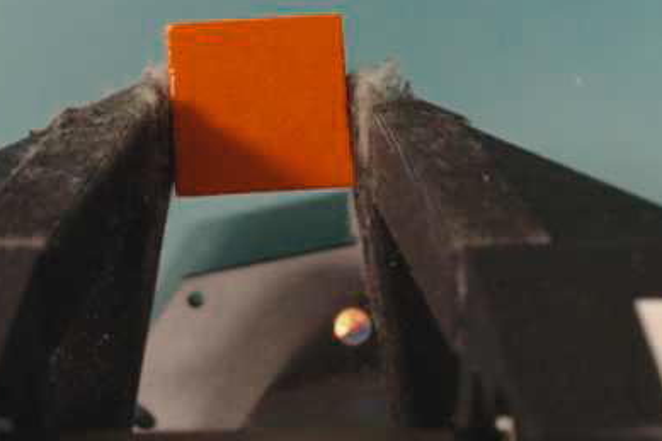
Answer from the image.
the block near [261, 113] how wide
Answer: I'd put it at 0.025 m.
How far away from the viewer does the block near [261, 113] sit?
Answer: Looks like 0.156 m.
